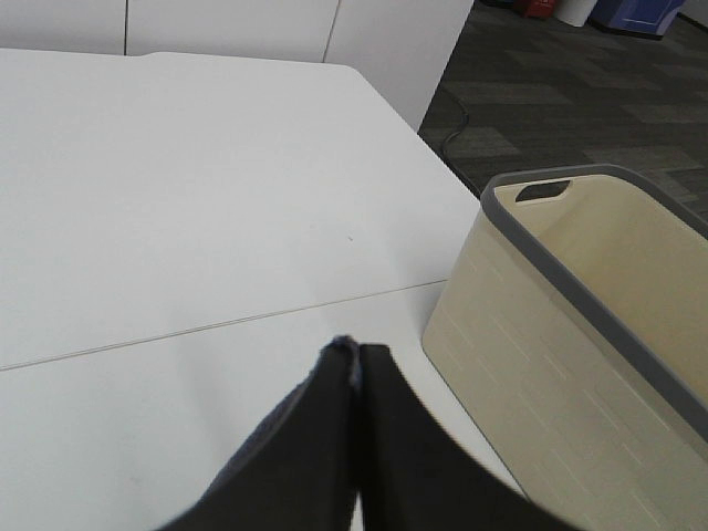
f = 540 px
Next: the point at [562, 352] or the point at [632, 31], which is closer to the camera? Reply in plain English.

It looks like the point at [562, 352] is nearer.

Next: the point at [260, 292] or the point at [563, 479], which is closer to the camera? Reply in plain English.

It looks like the point at [563, 479] is nearer.

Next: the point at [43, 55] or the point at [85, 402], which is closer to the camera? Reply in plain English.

It looks like the point at [85, 402] is nearer.

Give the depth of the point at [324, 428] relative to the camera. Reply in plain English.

About 8.3 centimetres from the camera.

